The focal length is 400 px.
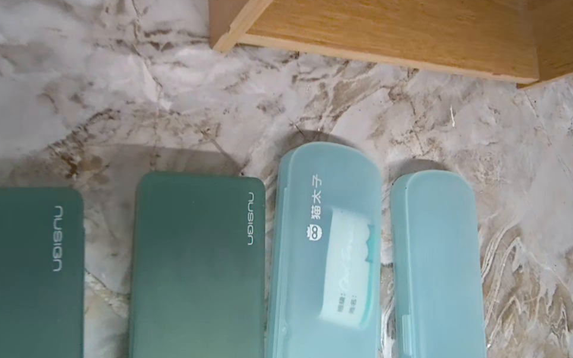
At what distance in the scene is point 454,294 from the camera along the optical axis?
29.9 centimetres

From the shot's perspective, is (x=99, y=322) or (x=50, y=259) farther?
(x=99, y=322)

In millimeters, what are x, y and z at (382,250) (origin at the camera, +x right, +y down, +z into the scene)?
(70, 48, 295)

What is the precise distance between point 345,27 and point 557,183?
0.936 ft

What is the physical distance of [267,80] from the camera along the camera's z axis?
10.31 inches

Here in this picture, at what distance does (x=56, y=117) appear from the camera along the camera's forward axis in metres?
0.20

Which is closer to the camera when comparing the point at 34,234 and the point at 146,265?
the point at 34,234

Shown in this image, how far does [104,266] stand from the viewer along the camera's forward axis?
207mm

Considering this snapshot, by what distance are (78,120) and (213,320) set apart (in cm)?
12.0

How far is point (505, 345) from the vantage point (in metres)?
0.35

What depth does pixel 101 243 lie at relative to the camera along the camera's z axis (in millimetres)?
208

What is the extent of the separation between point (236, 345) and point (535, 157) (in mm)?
339

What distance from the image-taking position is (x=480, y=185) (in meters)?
0.35

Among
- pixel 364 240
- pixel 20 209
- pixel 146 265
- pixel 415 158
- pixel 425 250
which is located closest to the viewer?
pixel 20 209

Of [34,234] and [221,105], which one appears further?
[221,105]

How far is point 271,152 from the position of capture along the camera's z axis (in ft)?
0.85

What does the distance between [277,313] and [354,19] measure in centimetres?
18.8

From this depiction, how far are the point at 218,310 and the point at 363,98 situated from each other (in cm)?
17.7

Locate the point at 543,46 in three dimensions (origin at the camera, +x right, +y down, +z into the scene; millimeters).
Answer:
(235, -115, 366)

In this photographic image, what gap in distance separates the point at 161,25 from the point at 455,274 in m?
0.26

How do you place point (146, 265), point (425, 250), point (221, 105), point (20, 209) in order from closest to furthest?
1. point (20, 209)
2. point (146, 265)
3. point (221, 105)
4. point (425, 250)

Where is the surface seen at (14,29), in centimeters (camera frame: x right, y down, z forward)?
(-13.8, -7.1, 19.7)

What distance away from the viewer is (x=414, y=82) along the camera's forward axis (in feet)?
1.07
